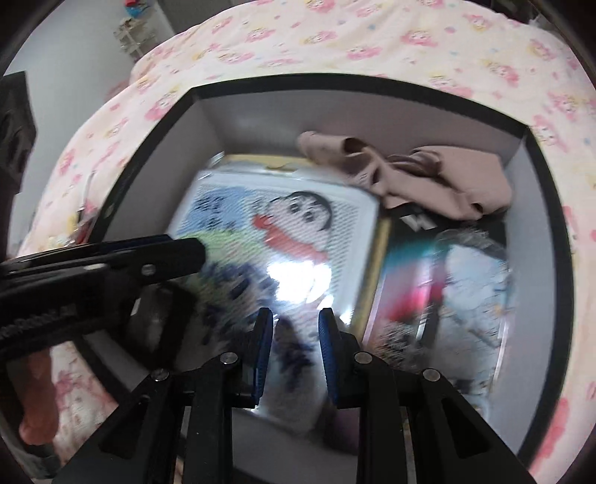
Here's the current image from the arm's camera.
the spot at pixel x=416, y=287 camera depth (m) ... 0.123
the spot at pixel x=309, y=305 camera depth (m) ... 0.137
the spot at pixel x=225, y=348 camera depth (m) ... 0.140
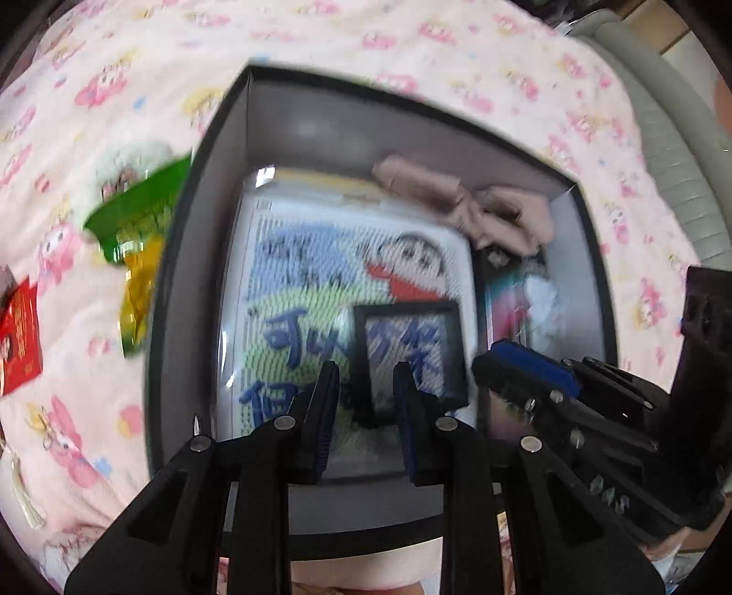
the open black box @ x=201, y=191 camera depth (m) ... 0.103
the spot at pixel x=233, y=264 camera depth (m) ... 0.149
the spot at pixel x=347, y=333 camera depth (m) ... 0.162
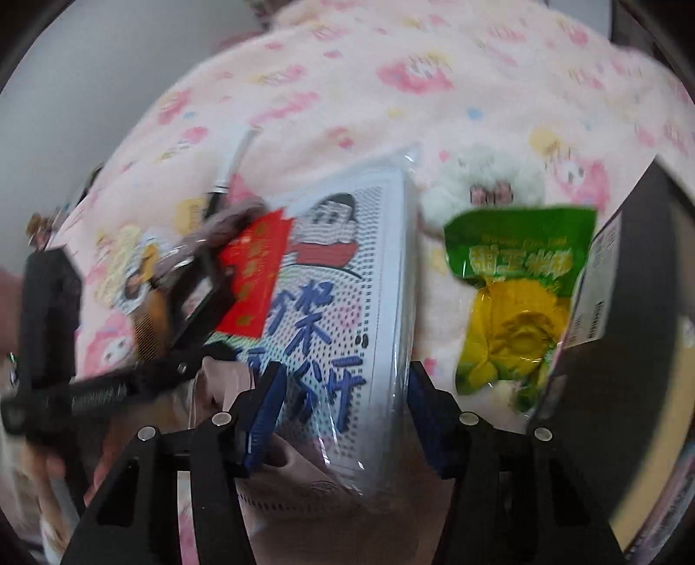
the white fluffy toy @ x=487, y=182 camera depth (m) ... 0.151
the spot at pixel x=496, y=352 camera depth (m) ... 0.135
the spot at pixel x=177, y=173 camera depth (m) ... 0.255
